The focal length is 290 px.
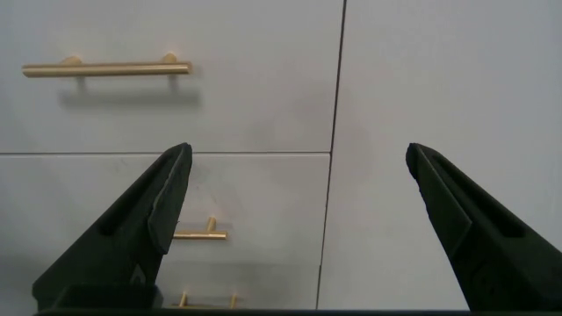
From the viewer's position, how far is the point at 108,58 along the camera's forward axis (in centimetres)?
28.1

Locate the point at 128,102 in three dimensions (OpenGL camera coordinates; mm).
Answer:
(-164, 60, -311)

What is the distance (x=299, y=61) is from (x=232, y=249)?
32.1 cm

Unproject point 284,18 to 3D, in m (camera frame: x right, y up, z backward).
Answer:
(0.005, 0.128, -0.262)

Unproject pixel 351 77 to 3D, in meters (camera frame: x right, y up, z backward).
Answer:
(0.076, 0.084, -0.302)

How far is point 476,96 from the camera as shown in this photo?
32.1 cm

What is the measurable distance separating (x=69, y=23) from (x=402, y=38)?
31.1 centimetres

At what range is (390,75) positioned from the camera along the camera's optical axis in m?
0.301

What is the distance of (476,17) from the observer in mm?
266

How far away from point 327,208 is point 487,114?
0.234m

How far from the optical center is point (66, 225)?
445mm

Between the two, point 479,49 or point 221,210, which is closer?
point 479,49

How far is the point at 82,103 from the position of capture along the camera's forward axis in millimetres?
310

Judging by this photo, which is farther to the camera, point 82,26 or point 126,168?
point 126,168

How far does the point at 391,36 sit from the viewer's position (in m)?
0.276

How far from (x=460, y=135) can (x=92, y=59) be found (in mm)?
421

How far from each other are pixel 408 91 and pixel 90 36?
1.067 feet

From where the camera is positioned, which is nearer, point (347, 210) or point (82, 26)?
point (82, 26)

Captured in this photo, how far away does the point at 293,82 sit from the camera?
0.303 meters

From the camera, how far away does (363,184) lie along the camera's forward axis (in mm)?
398

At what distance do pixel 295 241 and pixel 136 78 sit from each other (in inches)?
12.73
